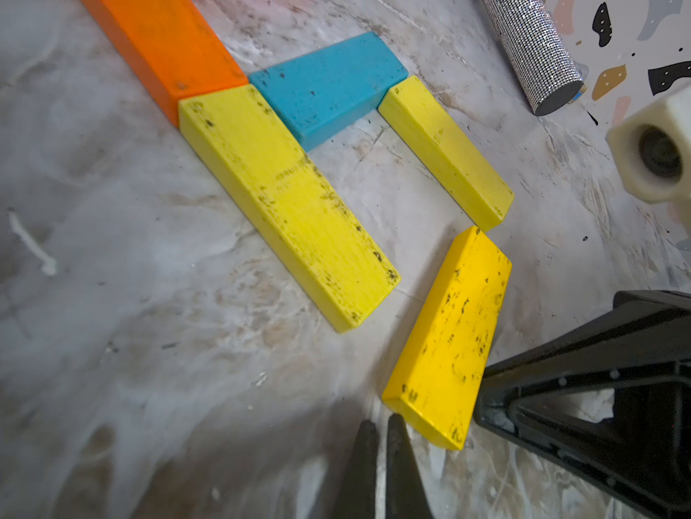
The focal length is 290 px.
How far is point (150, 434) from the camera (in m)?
0.07
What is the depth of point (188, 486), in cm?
7.4
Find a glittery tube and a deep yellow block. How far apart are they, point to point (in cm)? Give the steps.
Glittery tube: at (546, 71), depth: about 24.8 cm
Deep yellow block: at (411, 109), depth: about 15.2 cm
Difference in the image plane: about 15.2 cm
Depth difference = 24.8 - 15.2 = 9.6 cm
Distance = sqrt(difference in the image plane^2 + depth difference^2) = sqrt(15.2^2 + 9.6^2) = 18.0 cm
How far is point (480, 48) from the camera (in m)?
0.26
